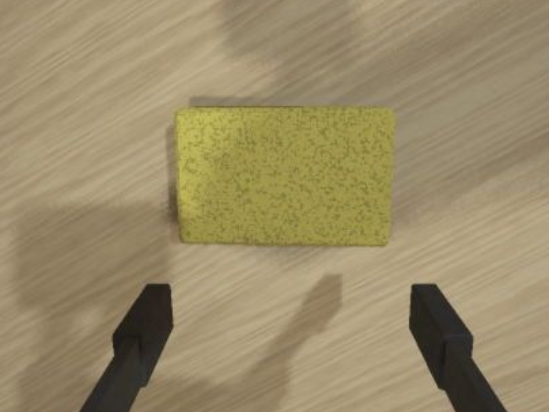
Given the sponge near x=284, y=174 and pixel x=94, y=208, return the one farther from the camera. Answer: pixel x=94, y=208
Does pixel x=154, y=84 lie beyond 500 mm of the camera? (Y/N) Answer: N
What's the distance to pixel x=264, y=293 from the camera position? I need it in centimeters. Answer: 23.0 cm
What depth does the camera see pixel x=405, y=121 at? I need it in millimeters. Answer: 199 mm
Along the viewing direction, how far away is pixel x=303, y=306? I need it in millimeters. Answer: 231 mm
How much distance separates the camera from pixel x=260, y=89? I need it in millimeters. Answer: 198 mm
